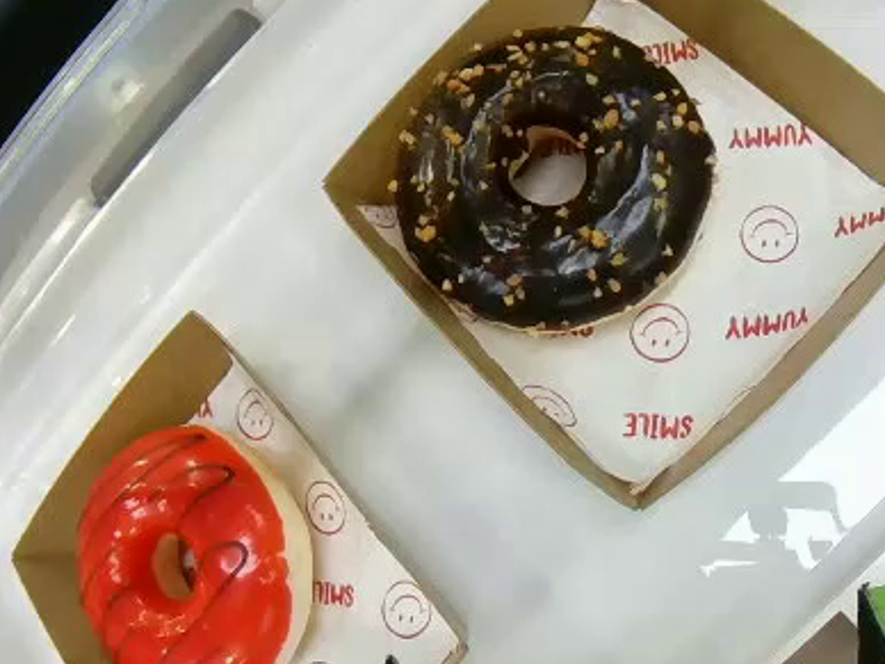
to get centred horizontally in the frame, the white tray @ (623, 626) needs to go left.
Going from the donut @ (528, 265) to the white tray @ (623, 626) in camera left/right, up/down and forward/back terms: 2.8 centimeters right, 10.3 centimeters down and 1.0 centimeters forward.
